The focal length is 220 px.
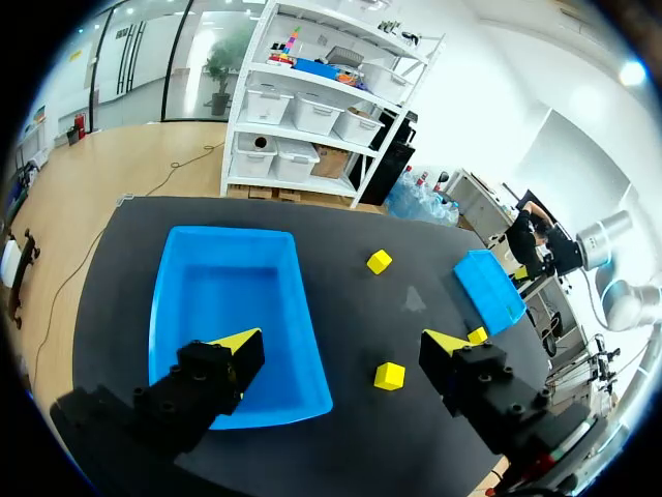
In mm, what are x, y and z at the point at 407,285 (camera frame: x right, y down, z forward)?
(133, 65, 425)

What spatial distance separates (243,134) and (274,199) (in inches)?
22.43

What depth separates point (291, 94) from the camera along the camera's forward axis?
1132 millimetres

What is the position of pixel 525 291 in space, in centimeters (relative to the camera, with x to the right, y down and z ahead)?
(196.9, 40.9, 167.5)

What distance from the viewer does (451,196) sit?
278.8 cm

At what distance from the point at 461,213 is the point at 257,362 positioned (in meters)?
3.386

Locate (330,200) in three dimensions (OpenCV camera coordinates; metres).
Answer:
(-0.095, -0.463, 1.877)

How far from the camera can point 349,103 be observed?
157.9 centimetres

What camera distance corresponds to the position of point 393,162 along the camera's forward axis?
69.49 inches

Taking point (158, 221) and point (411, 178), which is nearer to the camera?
point (158, 221)

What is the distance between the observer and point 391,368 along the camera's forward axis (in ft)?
0.846

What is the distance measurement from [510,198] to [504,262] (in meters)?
1.542

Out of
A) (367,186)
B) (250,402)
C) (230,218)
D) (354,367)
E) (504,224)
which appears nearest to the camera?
(250,402)

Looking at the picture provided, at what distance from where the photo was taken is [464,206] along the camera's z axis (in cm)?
279.4

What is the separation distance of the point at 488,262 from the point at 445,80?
202.9 cm

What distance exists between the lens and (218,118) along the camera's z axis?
7.215 ft

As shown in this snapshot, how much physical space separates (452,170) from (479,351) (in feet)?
9.294

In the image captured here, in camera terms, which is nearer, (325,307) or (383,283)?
(325,307)

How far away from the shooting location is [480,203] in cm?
257.5

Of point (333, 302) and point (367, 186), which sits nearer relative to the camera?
point (333, 302)

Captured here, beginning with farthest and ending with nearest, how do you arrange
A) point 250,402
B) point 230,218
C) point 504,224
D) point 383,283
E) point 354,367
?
point 504,224
point 383,283
point 230,218
point 354,367
point 250,402

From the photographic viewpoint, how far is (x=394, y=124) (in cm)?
139.1

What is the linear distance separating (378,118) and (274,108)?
3.229 feet
